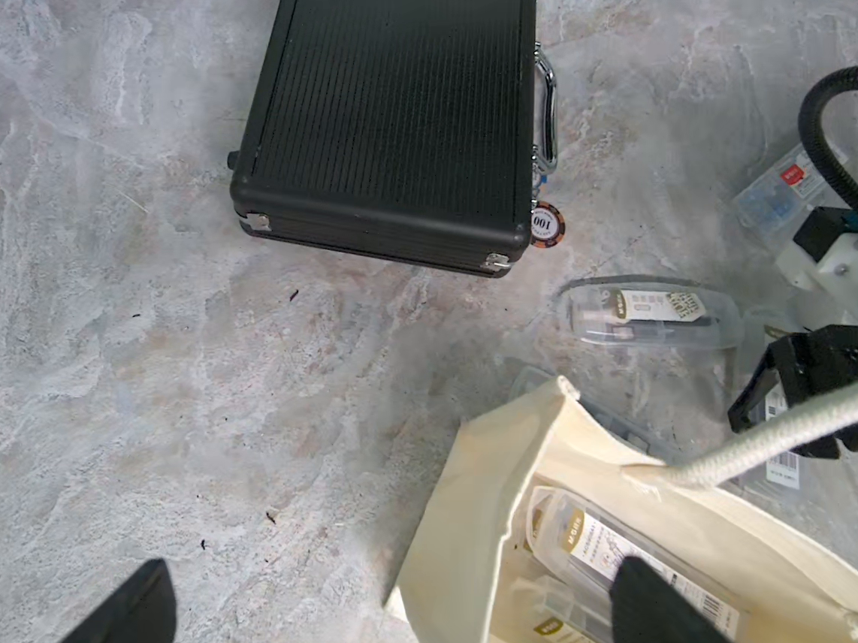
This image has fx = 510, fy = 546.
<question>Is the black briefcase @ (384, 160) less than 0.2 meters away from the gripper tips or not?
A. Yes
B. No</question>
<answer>B.</answer>
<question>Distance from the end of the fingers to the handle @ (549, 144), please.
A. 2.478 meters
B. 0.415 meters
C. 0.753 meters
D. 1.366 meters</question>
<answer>B.</answer>
